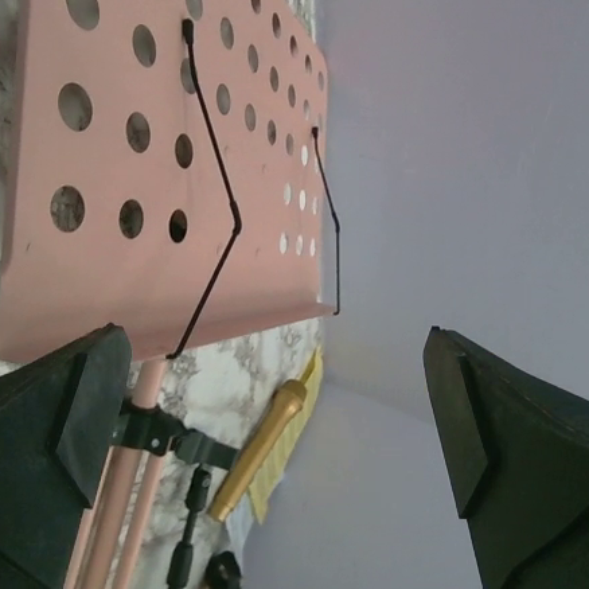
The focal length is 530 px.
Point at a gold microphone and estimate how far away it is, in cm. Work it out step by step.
Location: (289, 400)
Opposite edges: (209, 516), (301, 383)
Span in pixels = sqrt((301 - 209)^2 + (516 - 383)^2) = 162 px
Actual span ≈ 23.2 cm
Depth = focal length * actual span / span in pixels = 530 * 23.2 / 162 = 75.9 cm
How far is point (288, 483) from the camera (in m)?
1.069
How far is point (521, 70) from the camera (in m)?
0.476
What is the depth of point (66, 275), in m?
0.224
